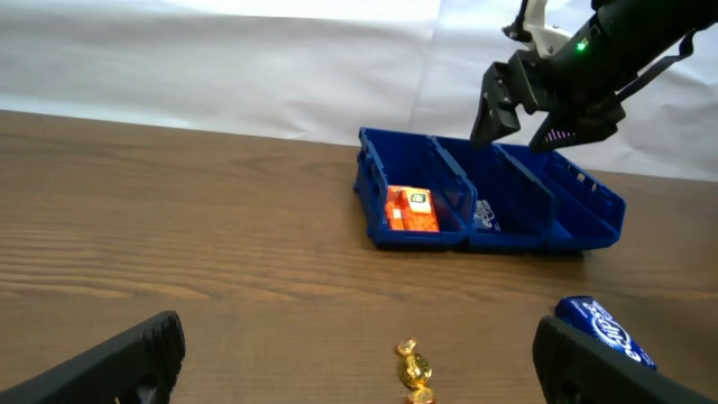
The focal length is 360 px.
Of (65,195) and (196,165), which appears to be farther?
(196,165)

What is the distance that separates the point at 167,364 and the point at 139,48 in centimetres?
54.0

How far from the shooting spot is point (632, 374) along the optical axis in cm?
6.4

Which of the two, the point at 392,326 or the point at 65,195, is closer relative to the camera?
the point at 392,326

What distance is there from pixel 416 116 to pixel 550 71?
0.989 ft

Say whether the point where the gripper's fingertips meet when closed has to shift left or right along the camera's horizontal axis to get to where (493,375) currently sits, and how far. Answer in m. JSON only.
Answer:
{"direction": "right", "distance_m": 0.112}

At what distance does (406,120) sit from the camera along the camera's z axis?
60.4 cm

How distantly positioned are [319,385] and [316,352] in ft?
0.086

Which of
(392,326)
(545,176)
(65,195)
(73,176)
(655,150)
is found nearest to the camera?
(392,326)

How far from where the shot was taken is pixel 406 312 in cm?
32.6

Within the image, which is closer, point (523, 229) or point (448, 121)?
point (523, 229)

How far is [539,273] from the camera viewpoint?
408 mm

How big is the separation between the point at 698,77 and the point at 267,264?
798 millimetres

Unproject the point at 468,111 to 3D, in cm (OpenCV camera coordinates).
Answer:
(19.8, -15.4, 61.3)

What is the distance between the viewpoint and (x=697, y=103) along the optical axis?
66.5 centimetres

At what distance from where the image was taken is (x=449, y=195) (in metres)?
0.418

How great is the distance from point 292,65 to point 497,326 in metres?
0.435

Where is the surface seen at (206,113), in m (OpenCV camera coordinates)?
(-0.222, -0.137, 0.559)

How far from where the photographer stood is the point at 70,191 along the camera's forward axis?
389mm

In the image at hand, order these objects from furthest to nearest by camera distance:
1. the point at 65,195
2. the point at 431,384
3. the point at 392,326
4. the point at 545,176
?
the point at 545,176 > the point at 65,195 > the point at 392,326 > the point at 431,384

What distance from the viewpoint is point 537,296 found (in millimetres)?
374

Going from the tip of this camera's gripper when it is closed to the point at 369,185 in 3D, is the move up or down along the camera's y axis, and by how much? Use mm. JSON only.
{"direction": "up", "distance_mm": 56}

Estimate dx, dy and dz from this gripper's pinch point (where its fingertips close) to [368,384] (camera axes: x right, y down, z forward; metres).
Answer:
(0.012, 0.096, 0.166)

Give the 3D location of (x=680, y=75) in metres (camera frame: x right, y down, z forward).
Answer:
(0.573, -0.221, 0.628)

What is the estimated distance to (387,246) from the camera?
40.3cm

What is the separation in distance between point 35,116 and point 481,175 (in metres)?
0.646

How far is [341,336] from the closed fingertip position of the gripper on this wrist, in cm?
21.0
